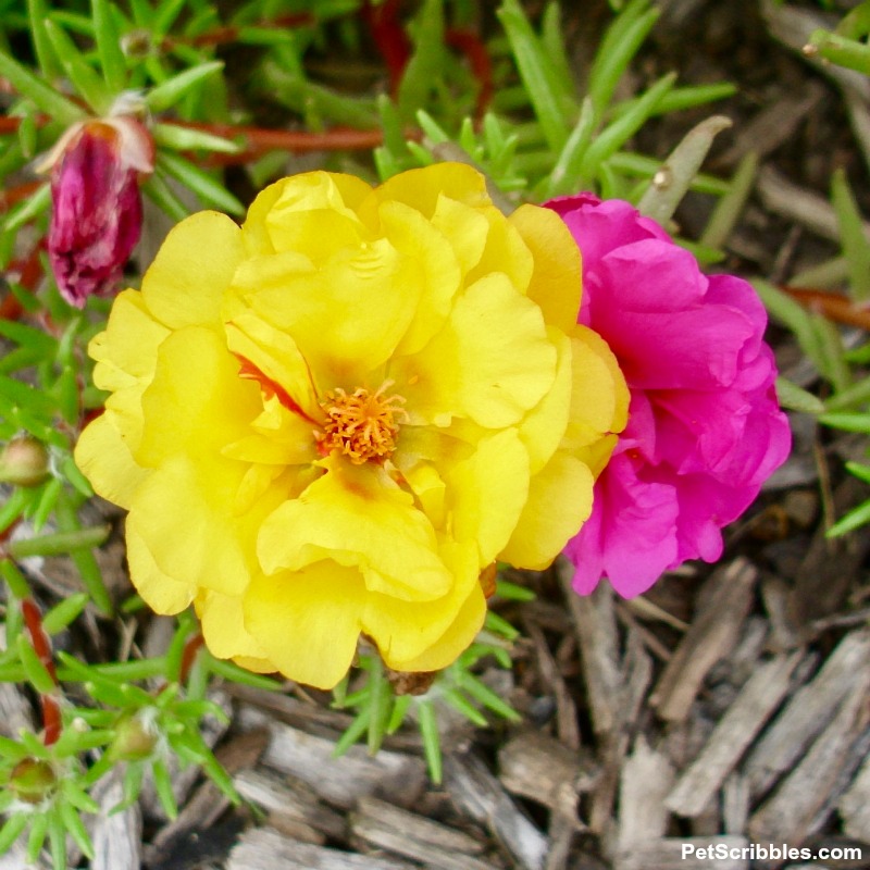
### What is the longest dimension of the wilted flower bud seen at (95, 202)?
19 mm end to end.

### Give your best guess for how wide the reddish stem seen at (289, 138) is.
2 mm, roughly.

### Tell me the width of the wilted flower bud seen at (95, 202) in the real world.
I'd estimate 9 mm.

